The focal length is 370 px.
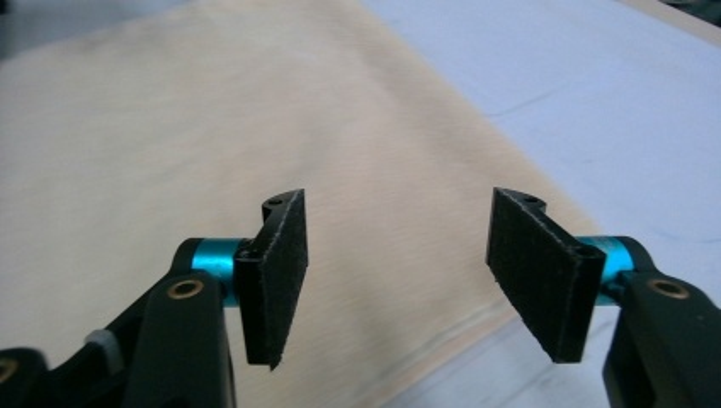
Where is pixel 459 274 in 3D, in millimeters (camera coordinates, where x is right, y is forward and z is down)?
(49, 182, 35)

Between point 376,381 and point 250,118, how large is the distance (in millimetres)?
186

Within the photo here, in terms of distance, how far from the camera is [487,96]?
0.264 m

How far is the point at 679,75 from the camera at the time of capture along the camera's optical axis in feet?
0.900

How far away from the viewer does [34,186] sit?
223 mm

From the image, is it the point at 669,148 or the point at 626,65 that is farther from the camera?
the point at 626,65

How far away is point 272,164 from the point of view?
0.228 metres

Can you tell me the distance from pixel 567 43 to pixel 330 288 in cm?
28.2

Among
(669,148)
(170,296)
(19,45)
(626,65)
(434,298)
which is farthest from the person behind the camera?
(19,45)

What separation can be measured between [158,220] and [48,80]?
18.7 centimetres

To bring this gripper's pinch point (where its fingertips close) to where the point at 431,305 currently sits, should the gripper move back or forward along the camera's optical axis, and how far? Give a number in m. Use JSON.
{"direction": "forward", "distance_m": 0.060}

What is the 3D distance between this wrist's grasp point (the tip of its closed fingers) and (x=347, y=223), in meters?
0.090

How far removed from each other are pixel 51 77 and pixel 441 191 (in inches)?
12.37

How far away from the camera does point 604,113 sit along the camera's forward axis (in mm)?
251

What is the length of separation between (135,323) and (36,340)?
0.152 meters

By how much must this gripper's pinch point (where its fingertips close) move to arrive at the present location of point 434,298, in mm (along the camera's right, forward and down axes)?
(26, 62, 38)

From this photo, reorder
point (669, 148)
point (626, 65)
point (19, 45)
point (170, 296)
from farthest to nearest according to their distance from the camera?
point (19, 45) → point (626, 65) → point (669, 148) → point (170, 296)

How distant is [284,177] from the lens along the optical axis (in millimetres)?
221

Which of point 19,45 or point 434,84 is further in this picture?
point 19,45

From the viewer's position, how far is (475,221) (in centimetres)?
20.0

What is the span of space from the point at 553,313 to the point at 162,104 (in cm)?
28.0

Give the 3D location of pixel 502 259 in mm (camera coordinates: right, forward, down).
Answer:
(39, 100, 15)

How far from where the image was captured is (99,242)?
0.647 feet

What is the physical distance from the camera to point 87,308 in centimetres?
17.6

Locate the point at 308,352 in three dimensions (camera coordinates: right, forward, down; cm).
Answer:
(-2.2, 16.1, 6.5)

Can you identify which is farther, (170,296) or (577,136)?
(577,136)

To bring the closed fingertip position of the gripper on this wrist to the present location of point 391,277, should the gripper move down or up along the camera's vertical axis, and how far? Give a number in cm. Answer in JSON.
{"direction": "down", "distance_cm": 3.0}
